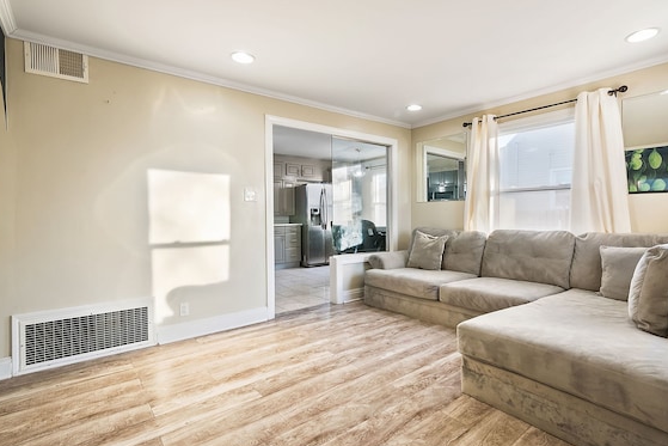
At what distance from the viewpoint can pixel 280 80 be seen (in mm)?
3189

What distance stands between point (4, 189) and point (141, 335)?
4.73 ft

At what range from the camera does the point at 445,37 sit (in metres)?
2.36

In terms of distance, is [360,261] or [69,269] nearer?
[69,269]

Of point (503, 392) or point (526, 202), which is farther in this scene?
point (526, 202)

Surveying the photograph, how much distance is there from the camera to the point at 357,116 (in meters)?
4.27

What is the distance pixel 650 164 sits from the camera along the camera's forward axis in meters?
2.67

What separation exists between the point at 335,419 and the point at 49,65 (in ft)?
10.3

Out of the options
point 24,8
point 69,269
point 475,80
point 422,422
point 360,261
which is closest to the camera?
point 422,422

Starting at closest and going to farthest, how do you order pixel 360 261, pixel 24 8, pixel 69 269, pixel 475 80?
pixel 24 8 → pixel 69 269 → pixel 475 80 → pixel 360 261

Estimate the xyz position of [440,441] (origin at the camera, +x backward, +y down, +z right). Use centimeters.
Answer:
(-157, 106, 52)

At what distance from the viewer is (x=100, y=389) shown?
218cm

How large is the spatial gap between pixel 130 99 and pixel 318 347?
261cm

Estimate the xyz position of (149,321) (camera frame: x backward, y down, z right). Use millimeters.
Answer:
(-2870, 839, -1574)

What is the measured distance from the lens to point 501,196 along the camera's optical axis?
3759 millimetres

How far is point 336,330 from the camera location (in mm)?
3137

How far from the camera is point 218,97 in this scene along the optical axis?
10.5 feet

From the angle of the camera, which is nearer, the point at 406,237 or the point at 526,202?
the point at 526,202

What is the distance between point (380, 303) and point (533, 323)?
2.09 meters

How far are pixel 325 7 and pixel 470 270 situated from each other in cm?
292

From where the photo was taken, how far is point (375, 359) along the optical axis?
249 cm

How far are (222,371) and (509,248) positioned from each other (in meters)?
2.91

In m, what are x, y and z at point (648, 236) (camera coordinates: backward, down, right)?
(-2.49, 0.10, 2.51)
